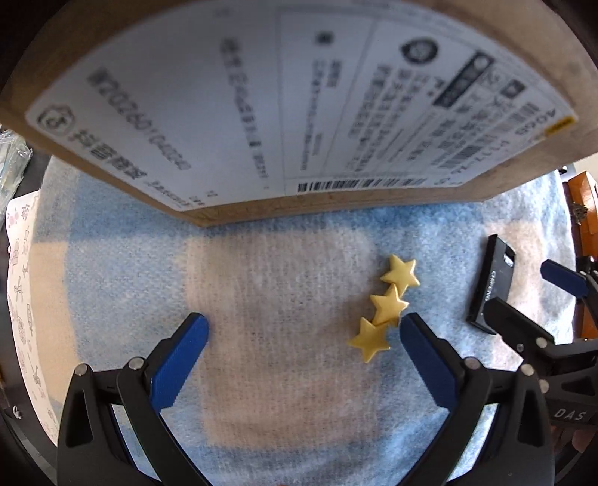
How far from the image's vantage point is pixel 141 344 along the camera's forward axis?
9.8 centimetres

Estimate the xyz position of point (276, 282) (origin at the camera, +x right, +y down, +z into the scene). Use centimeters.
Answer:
(-1.4, 1.7, 11.1)

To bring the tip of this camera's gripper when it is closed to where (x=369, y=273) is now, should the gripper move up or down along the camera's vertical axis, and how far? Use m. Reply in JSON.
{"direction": "up", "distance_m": 0.021}

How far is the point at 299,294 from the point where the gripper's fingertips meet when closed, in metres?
0.023

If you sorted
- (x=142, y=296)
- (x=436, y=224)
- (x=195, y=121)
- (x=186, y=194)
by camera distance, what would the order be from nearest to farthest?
(x=195, y=121), (x=186, y=194), (x=142, y=296), (x=436, y=224)

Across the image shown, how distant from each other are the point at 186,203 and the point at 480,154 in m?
0.098

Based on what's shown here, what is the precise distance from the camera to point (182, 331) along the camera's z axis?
0.086m

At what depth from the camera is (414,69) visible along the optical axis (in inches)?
0.92

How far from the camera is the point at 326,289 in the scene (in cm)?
11.3

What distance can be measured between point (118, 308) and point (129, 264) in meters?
0.029

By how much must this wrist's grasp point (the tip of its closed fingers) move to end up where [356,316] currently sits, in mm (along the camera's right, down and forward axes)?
(27, 0, -19)

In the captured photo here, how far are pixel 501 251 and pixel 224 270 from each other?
7.18 inches

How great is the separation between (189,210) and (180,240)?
0.040 meters

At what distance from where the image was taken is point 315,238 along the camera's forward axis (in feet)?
0.382

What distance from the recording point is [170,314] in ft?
0.338

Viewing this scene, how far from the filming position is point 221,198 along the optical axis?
7.2 centimetres

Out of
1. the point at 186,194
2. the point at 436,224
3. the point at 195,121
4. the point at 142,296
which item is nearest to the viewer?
the point at 195,121

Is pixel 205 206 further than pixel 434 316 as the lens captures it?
No

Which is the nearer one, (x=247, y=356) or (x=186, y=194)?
(x=186, y=194)

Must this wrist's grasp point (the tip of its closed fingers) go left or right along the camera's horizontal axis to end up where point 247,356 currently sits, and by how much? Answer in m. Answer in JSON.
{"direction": "left", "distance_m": 0.029}

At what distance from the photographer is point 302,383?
0.104 m

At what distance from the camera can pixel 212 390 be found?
9.9cm

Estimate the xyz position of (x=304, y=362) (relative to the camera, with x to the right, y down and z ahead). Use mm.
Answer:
(0, 58, 106)

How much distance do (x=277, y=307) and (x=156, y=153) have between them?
0.089 m

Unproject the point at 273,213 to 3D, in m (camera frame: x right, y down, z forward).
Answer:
(-0.014, -0.015, 0.101)

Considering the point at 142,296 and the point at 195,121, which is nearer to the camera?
the point at 195,121

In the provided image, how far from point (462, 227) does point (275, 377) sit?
146 mm
